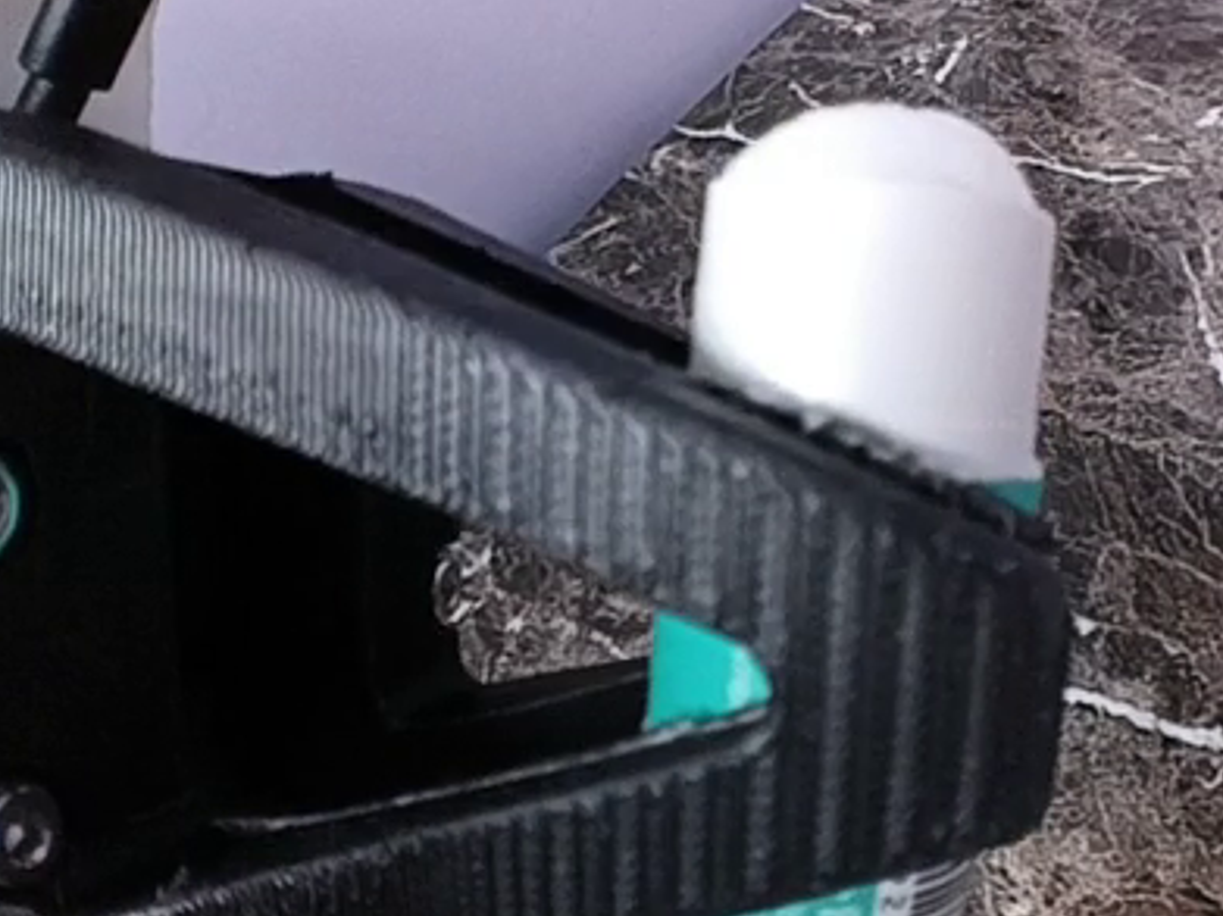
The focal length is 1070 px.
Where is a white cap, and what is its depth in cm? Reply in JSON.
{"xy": [880, 245], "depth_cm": 5.6}
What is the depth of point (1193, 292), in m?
0.401
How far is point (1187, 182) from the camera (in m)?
0.430
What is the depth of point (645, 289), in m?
0.524
